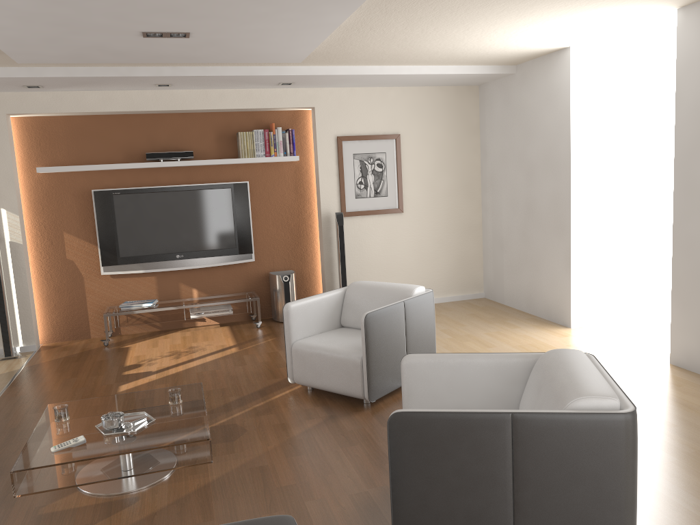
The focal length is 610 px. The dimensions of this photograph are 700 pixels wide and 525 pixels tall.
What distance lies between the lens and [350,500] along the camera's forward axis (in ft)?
9.61

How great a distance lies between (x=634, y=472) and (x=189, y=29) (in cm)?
339

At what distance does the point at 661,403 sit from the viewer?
12.8ft

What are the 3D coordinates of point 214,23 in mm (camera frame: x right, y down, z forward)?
(-819, -1449, 3676)

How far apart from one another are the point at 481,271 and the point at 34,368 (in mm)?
4893

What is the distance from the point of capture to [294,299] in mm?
6662

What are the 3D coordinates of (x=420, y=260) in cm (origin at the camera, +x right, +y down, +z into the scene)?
(83, -2, 711)

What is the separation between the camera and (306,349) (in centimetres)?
431

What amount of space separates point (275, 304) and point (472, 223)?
252 cm

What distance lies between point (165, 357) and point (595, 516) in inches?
166

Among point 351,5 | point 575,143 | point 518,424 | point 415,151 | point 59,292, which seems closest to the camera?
point 518,424

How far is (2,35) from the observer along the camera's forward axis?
3677 mm

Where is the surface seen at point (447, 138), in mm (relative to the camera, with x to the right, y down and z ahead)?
(1127, -1436, 7016)

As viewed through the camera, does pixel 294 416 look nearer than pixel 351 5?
No

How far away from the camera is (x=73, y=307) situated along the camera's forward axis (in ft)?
20.8

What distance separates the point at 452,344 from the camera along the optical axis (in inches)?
216

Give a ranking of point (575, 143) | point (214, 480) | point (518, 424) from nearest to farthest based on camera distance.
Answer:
point (518, 424), point (214, 480), point (575, 143)

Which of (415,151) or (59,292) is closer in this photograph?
(59,292)

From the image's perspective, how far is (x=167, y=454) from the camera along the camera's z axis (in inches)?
123

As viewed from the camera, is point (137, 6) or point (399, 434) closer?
point (399, 434)

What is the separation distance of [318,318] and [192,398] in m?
1.31

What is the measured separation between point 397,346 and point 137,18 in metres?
2.63

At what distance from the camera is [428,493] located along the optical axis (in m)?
2.32
